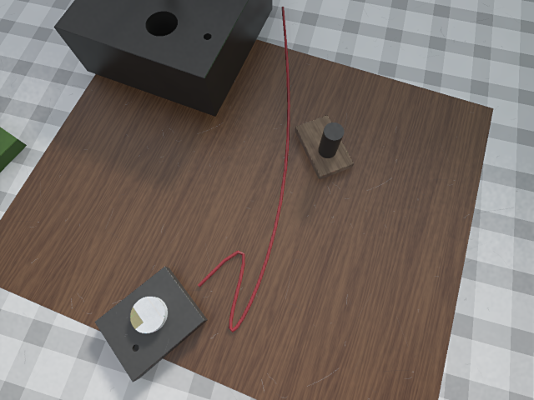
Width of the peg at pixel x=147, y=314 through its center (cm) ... 3
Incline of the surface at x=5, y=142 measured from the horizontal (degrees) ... 0
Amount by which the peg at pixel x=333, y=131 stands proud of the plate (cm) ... 4
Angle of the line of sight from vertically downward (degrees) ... 19
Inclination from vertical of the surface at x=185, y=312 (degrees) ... 90
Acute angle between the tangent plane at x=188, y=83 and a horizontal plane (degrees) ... 90
